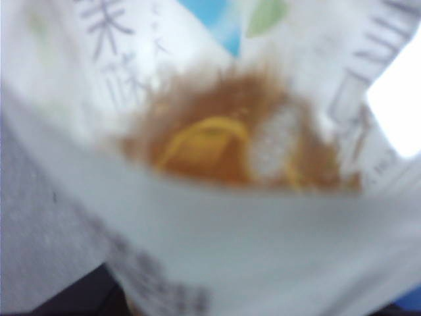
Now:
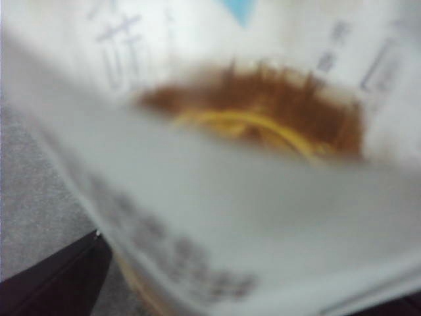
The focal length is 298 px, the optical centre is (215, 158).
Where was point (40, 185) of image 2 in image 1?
hidden
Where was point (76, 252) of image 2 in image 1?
on the gripper
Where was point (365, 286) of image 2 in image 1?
on the gripper
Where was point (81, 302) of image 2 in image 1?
on the gripper
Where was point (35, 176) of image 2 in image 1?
hidden
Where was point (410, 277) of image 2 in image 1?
on the gripper
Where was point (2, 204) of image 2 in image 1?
hidden
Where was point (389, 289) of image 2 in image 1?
on the gripper
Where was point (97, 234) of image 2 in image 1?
on the gripper
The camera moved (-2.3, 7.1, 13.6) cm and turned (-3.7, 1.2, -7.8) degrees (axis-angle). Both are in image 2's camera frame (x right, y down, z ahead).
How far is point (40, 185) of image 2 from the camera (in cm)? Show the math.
In image 1: hidden, so can't triangulate
Depth by eye ≈ 20.1 cm
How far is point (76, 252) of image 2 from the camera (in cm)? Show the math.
In image 1: it moves with the camera, so can't triangulate
Depth by eye ≈ 9.7 cm
